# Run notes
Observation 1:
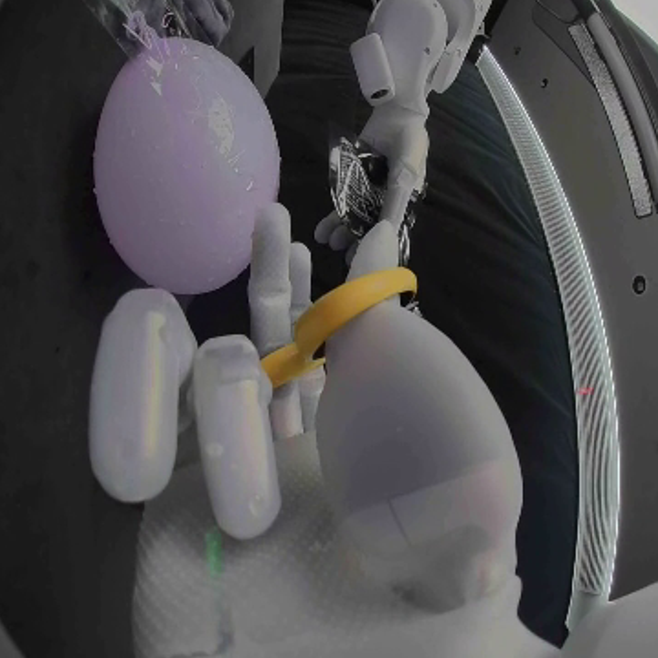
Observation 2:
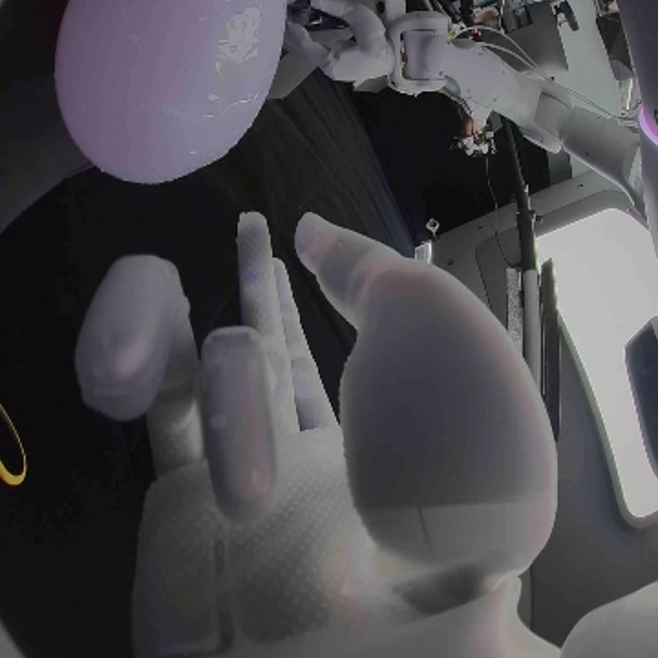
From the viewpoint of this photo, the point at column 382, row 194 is 2.38 m away.
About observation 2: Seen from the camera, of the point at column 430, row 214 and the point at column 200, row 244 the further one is the point at column 430, row 214.
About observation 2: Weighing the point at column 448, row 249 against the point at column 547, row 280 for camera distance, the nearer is the point at column 547, row 280.
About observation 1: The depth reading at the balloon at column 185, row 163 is 0.12 m.
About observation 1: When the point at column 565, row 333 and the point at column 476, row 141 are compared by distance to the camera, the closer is the point at column 565, row 333.
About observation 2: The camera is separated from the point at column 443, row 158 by 2.31 m.
